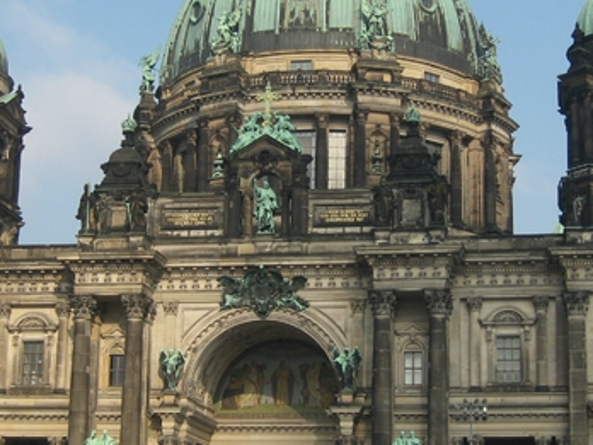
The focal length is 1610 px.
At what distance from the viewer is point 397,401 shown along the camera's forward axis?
7364 centimetres

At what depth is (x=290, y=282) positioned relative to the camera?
75.7 metres

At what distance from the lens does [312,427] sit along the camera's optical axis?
79.8 meters

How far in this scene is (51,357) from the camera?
77.8 metres

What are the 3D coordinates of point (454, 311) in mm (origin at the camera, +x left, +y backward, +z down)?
(-7322, -74494, 4117)

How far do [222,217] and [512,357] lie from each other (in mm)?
15480

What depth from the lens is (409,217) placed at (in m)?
74.3

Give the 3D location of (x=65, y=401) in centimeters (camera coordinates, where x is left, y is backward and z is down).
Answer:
(1102, -7698, 855)

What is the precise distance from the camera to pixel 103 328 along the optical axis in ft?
252

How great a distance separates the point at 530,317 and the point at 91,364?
20607 mm

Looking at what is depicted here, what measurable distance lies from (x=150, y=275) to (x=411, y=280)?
40.7ft

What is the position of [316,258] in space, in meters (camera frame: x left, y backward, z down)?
(-0.92, -75.45, 1.68)

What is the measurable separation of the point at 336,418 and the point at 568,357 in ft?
36.1

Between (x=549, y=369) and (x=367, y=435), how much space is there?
350 inches

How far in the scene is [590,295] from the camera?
72446 millimetres

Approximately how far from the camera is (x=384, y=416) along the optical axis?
7203 centimetres

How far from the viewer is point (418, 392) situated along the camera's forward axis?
73.9 metres

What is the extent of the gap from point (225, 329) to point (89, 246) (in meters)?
7.54
